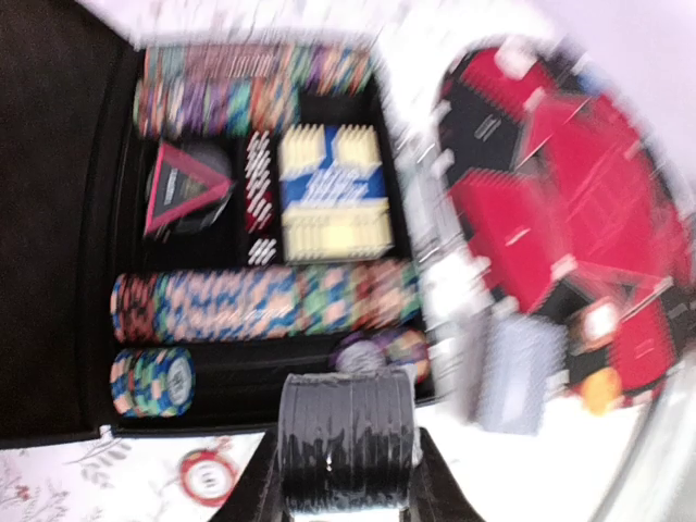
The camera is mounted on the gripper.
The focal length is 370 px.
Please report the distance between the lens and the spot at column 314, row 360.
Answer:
230 millimetres
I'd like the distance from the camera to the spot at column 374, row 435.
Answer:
71 millimetres
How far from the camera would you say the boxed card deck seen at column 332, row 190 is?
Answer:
244 millimetres
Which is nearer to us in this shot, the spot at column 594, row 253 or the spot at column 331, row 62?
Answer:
the spot at column 331, row 62
